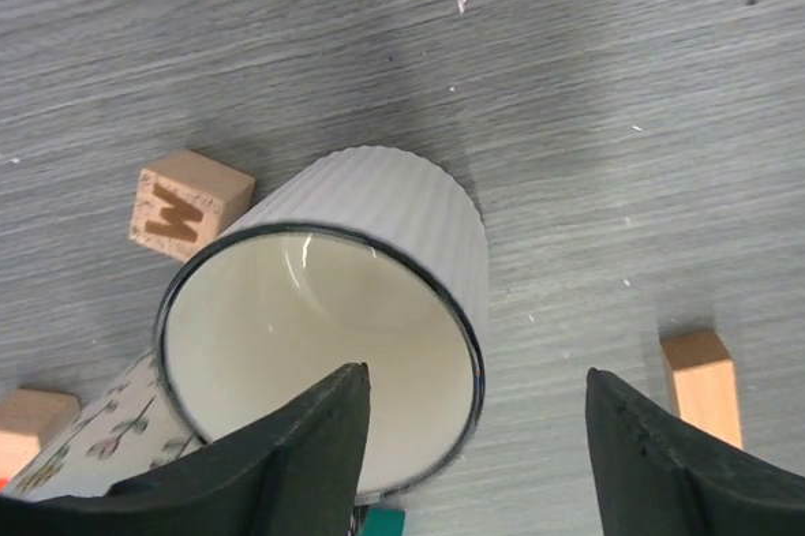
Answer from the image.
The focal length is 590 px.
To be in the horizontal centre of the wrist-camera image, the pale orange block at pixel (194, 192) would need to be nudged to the right.
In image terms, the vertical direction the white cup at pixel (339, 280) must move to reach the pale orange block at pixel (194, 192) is up.
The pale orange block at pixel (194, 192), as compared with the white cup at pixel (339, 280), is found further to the left in the image.
